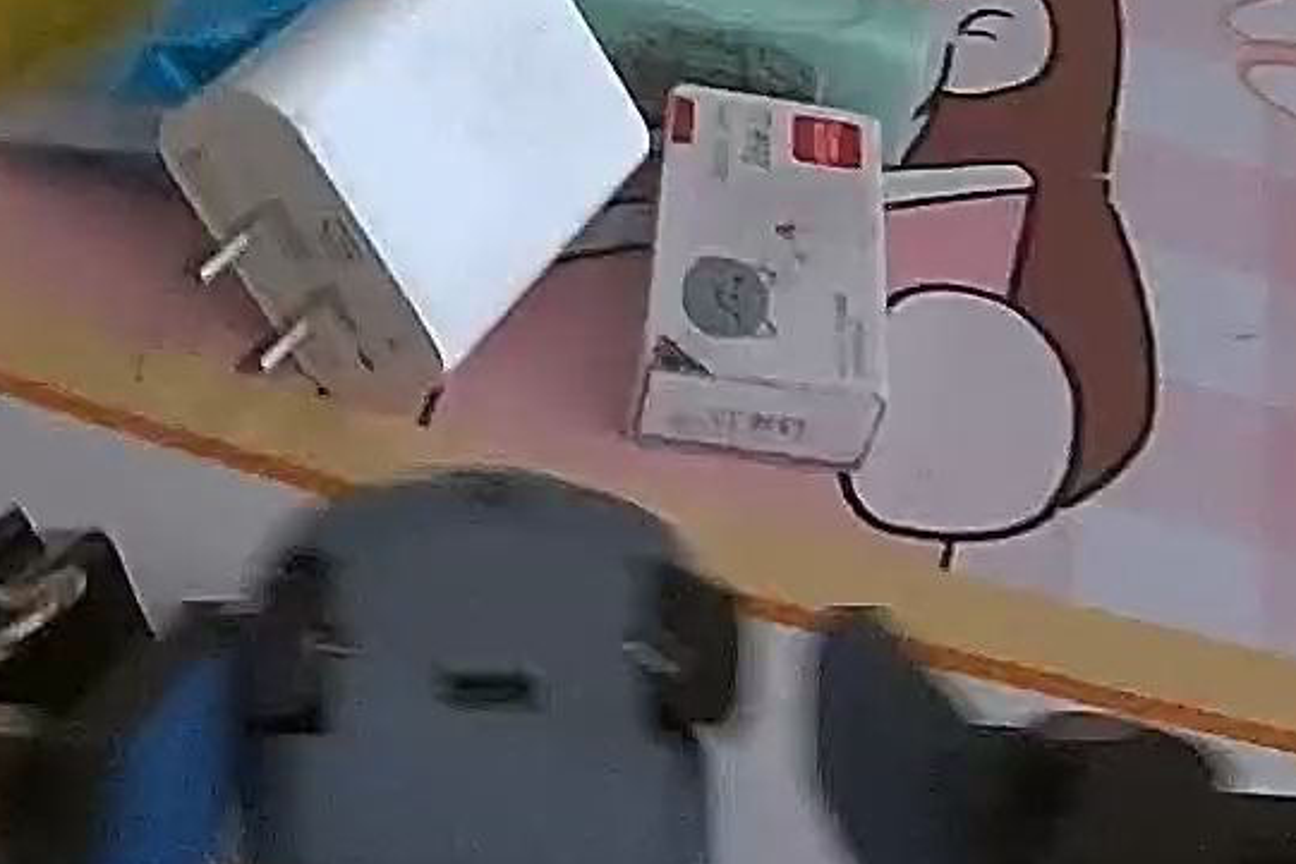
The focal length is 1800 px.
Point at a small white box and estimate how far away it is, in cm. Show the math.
Location: (765, 274)
Opposite edges: (650, 267), (884, 293)
Size in the image = √((884 - 650)² + (293 - 267)²) = 235 px
Physical size ≈ 3.0 cm
Distance = focal length · physical size / size in the image = 1800 · 3.0 / 235 = 23.0 cm
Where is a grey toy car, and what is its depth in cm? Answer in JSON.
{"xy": [480, 759], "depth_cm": 13.3}
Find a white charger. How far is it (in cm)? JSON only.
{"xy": [396, 151], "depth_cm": 20.9}
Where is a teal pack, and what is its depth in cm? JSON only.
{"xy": [753, 46], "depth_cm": 25.4}
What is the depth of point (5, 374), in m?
0.224
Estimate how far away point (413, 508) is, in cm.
14.3
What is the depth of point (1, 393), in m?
0.221
